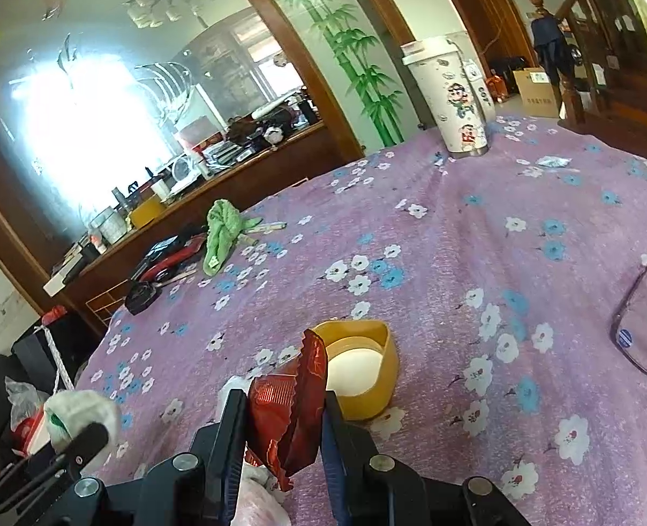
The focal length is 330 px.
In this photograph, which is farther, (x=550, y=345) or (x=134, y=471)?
(x=134, y=471)

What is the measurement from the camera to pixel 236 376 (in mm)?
269

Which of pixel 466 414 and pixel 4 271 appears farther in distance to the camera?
pixel 4 271

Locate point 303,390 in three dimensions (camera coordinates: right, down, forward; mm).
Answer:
(-6, 39, 96)

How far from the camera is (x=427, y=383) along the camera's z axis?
0.192m

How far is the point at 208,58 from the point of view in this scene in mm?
783

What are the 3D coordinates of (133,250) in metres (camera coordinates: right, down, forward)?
(-0.566, -0.055, 0.870)

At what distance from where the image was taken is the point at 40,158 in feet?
2.982

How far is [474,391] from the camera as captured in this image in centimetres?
17.1

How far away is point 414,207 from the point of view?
0.390 metres

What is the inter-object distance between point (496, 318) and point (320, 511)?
6.63 inches

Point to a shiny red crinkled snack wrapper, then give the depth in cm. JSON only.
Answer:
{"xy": [293, 405], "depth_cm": 9.1}

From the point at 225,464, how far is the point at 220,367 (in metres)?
0.247

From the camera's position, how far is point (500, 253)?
0.830ft

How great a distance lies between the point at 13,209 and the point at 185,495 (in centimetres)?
153.3

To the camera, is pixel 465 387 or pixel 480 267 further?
pixel 480 267

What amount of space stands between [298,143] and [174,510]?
0.793 m

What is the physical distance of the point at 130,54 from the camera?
73.8 centimetres
